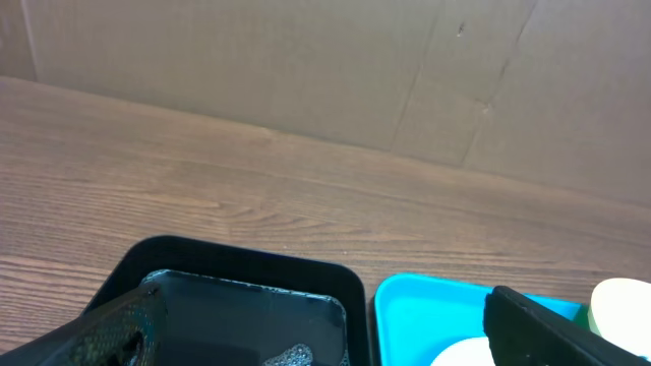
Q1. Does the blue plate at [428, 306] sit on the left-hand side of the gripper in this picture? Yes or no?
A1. no

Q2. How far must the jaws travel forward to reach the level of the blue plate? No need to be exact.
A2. 17 centimetres more.

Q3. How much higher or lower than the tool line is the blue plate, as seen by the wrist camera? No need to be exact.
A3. I'd say 18 centimetres down.

